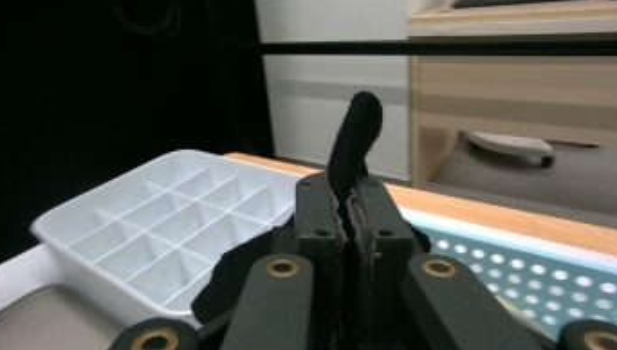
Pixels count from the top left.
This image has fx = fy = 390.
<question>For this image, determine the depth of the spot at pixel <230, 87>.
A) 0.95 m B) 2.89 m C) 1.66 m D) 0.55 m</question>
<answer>C</answer>
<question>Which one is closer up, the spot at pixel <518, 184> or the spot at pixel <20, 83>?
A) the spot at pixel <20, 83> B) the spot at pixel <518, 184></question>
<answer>A</answer>
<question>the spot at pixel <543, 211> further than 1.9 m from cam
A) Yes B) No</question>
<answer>B</answer>
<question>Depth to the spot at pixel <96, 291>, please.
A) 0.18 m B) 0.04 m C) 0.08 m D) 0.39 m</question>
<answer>D</answer>
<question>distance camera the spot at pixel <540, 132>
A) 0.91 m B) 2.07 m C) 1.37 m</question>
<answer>C</answer>
